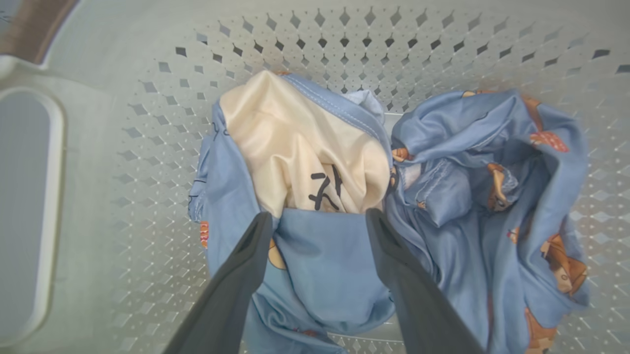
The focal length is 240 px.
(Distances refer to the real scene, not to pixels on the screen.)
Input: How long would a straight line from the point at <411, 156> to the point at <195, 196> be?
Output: 6.3 in
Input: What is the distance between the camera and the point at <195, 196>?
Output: 7.1 in
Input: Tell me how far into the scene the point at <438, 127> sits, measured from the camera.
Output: 6.5 in
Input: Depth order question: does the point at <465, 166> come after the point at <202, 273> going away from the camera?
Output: No
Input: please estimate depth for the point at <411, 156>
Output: 6.6 in
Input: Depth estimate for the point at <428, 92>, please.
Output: 7.0 in
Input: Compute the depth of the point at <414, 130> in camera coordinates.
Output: 6.5 in
